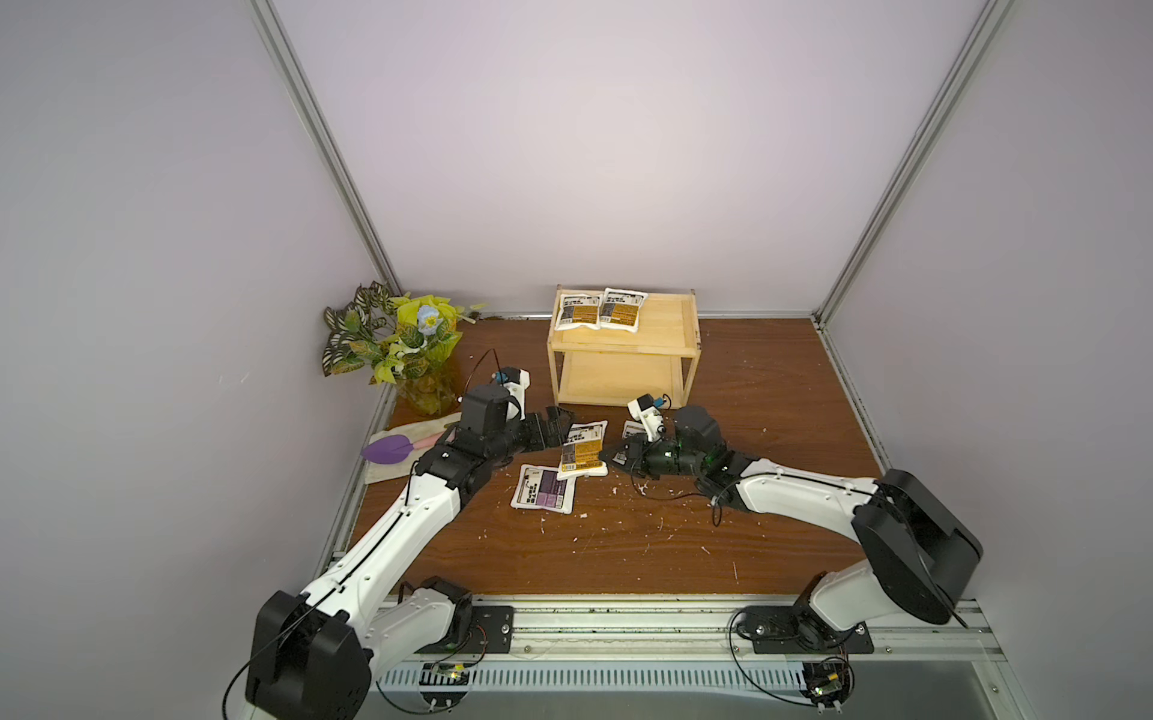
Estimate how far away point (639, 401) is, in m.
0.808
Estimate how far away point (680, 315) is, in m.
0.951
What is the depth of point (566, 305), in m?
0.951
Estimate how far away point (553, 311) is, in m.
0.936
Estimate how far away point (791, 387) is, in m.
1.085
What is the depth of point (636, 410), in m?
0.799
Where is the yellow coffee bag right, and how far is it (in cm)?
(577, 310), 93.6 cm
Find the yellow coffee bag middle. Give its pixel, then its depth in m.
(620, 308), 0.930 m
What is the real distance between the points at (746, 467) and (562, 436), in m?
0.289
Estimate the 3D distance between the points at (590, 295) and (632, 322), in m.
0.129
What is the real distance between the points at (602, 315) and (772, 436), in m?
0.483
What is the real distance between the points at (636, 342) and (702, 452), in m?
0.295
